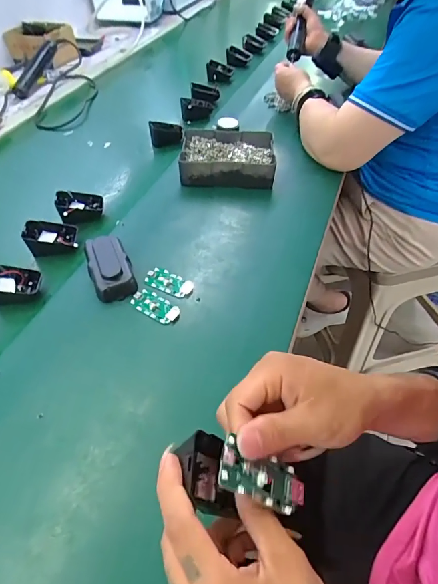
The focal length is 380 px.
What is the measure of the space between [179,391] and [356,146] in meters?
0.507

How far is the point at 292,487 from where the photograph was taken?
0.805ft

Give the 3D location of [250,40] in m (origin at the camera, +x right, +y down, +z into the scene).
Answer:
(0.088, -0.714, 1.080)

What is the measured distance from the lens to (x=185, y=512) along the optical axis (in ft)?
0.688

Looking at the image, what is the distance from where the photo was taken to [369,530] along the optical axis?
0.465 m

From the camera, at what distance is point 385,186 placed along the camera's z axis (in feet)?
2.463

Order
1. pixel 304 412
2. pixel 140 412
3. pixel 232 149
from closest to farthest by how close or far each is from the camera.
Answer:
pixel 304 412
pixel 140 412
pixel 232 149

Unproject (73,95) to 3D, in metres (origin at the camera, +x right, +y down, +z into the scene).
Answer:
(-0.383, -0.519, 1.004)

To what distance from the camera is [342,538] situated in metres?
0.468

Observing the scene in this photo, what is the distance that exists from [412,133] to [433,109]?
0.158 ft

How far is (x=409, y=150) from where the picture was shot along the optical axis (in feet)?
2.253

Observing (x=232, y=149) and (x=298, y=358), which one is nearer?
(x=298, y=358)

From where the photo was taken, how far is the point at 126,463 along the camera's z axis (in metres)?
0.346

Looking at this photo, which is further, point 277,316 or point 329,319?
point 329,319

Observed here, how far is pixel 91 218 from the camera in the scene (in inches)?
23.27

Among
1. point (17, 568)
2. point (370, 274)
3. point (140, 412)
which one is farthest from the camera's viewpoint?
point (370, 274)

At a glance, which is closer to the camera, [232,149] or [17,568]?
[17,568]

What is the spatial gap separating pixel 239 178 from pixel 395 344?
0.850 meters

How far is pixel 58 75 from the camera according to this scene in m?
1.015

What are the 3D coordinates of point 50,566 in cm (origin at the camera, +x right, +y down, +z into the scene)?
(-13.0, 21.2, 29.4)

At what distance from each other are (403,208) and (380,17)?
3.955 feet

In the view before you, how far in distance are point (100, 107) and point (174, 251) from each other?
30.29 inches

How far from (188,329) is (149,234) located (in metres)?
0.184
